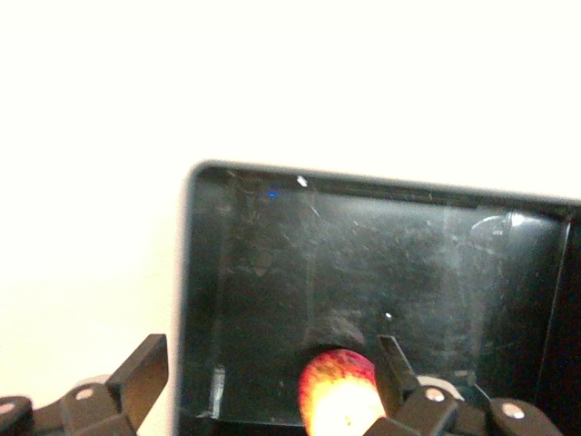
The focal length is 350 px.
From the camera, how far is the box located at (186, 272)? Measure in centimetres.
21.2 centimetres
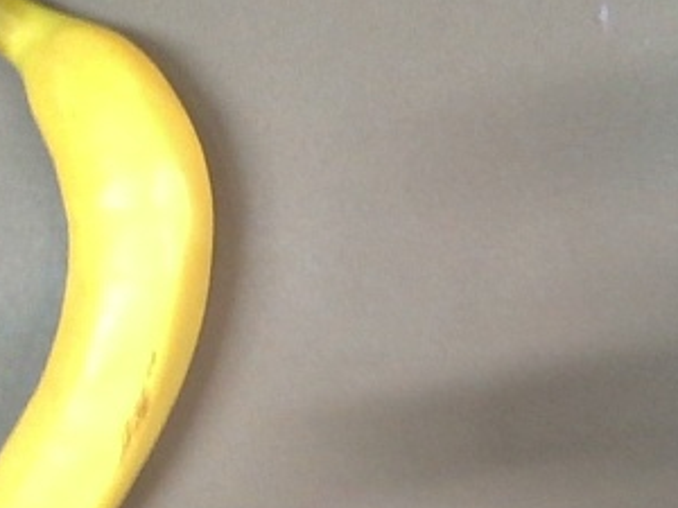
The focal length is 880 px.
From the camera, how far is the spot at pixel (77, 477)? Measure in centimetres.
23.8 centimetres
